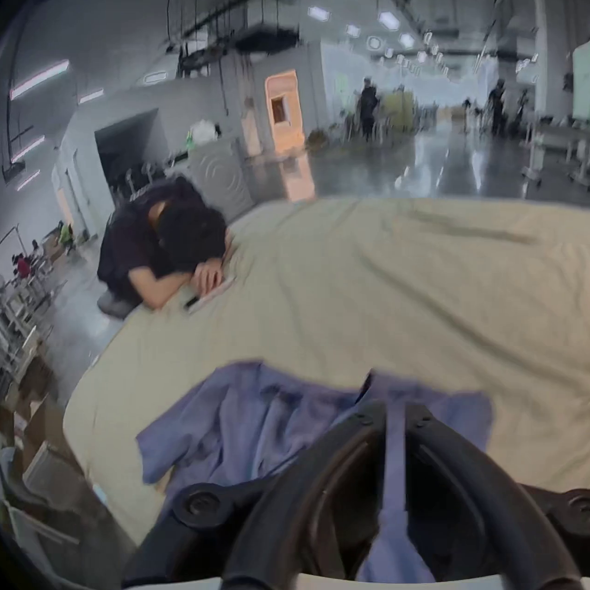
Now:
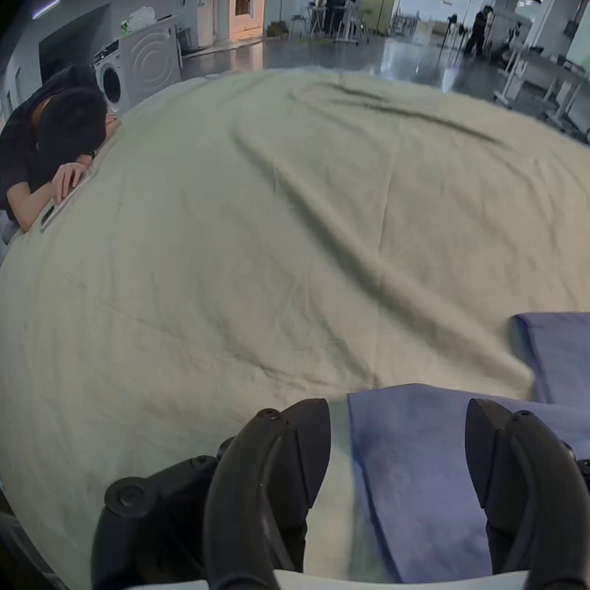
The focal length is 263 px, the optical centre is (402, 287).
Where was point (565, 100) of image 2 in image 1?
[585, 156]
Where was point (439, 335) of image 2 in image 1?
[520, 362]
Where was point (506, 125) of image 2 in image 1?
[537, 221]
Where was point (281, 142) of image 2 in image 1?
[402, 267]
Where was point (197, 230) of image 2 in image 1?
[376, 325]
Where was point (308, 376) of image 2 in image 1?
[464, 385]
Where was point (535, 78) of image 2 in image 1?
[553, 143]
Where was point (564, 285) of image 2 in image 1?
[585, 328]
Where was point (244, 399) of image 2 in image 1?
[435, 400]
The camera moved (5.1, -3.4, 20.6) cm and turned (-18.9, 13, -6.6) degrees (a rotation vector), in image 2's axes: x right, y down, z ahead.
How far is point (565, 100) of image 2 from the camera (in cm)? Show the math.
In image 1: (585, 156)
Lens distortion: too large to triangulate
Depth by eye ≈ 233.9 cm
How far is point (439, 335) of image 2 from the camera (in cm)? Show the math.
In image 1: (520, 362)
Lens distortion: too large to triangulate
Depth by eye ≈ 17.8 cm
